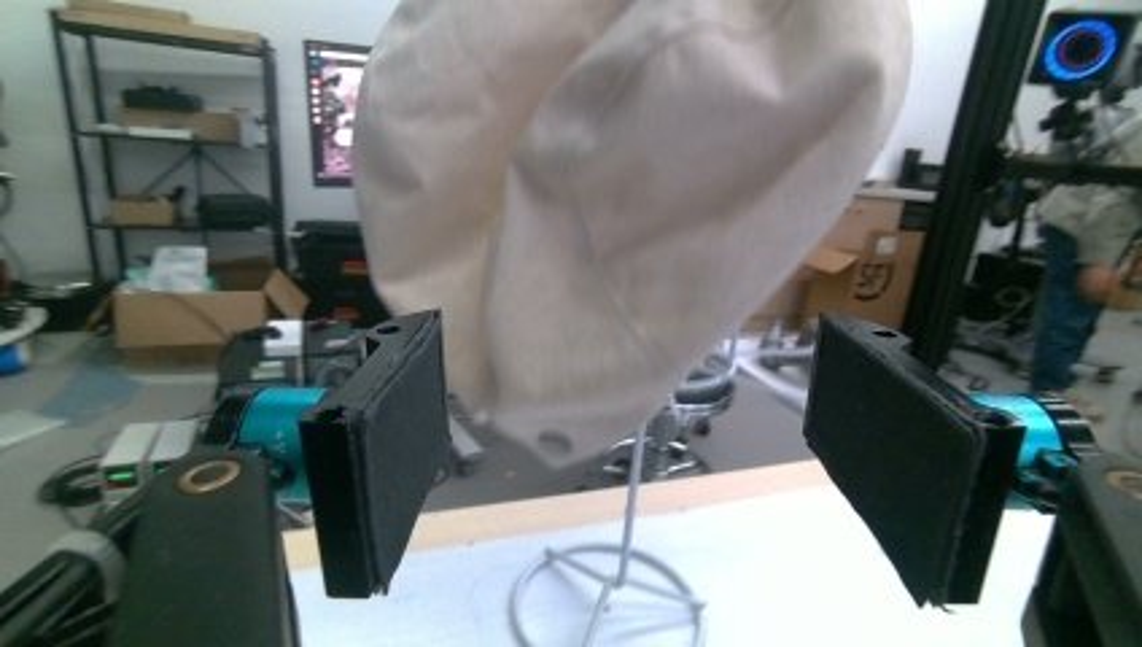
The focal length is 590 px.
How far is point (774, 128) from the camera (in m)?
0.16
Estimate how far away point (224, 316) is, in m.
2.26
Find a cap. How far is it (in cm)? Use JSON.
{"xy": [620, 203], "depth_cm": 17.4}
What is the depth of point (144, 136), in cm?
245.0
